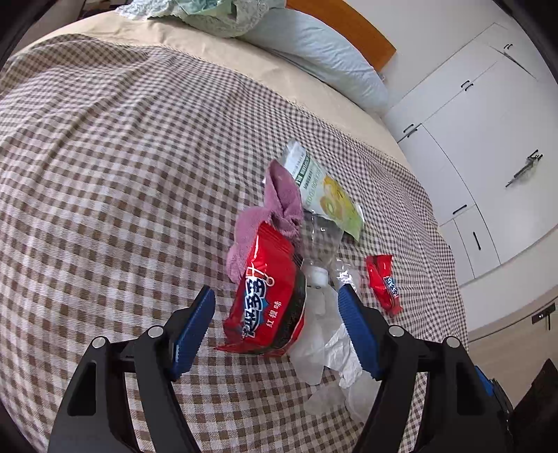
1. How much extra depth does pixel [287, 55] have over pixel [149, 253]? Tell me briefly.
Relative to pixel [149, 253], pixel [287, 55] is further back by 57.3 centimetres.
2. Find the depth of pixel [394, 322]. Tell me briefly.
The camera sees pixel [394, 322] at a depth of 27.8 centimetres.
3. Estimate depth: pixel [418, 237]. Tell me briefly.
In camera coordinates, pixel [418, 237] has a depth of 50.3 centimetres.
